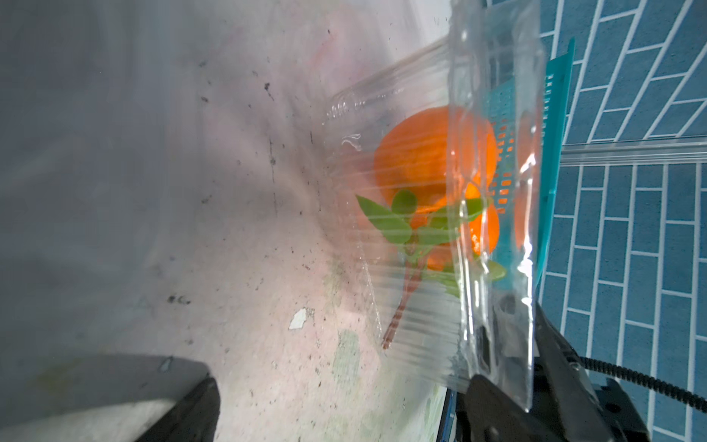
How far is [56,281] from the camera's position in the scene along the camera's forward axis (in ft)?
0.19

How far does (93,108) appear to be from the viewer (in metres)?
0.06

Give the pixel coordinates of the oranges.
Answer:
[417,157]

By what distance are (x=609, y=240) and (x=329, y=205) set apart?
2.240 feet

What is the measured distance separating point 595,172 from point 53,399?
0.84 m

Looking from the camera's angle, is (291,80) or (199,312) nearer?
(199,312)

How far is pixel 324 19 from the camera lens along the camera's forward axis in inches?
4.91

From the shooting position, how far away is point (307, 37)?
0.381ft

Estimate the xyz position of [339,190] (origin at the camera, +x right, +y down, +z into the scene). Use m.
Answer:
(-0.008, -0.015, 0.144)

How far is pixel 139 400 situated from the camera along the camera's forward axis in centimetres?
7.2

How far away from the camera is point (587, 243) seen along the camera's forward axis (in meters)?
0.56

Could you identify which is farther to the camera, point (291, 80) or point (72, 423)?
point (291, 80)

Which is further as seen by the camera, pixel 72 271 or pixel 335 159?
pixel 335 159

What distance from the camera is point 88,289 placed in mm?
62

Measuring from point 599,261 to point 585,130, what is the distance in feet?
0.84

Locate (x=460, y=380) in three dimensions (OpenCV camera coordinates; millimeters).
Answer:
(82, 115, 193)

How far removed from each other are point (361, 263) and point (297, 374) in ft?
0.24

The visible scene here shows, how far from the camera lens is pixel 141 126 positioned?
0.229 feet
